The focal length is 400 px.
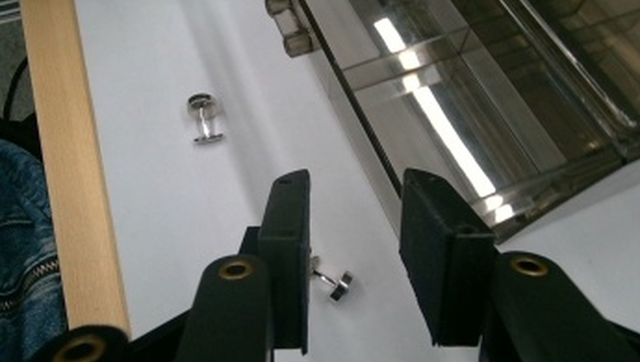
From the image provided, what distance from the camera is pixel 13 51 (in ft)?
3.688

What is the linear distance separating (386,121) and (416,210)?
0.576 feet

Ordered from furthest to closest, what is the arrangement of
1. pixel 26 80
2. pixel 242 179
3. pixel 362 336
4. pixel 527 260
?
pixel 26 80
pixel 242 179
pixel 362 336
pixel 527 260

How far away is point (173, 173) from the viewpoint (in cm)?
24.1

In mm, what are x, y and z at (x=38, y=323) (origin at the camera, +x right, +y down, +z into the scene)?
(-163, 83, 234)

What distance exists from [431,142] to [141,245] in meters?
0.182

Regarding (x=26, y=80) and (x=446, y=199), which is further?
(x=26, y=80)

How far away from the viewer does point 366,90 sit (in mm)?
266

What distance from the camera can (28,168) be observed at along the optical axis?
310mm

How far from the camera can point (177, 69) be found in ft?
0.890

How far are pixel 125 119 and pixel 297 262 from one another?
0.223 meters

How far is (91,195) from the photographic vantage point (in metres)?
0.255

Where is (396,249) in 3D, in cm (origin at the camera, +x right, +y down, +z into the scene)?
(4.3, 3.9, 22.8)

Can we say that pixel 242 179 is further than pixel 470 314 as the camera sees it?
Yes

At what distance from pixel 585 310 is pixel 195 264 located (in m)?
0.196

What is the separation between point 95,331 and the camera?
5.9 cm

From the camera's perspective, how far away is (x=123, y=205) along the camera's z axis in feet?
0.763
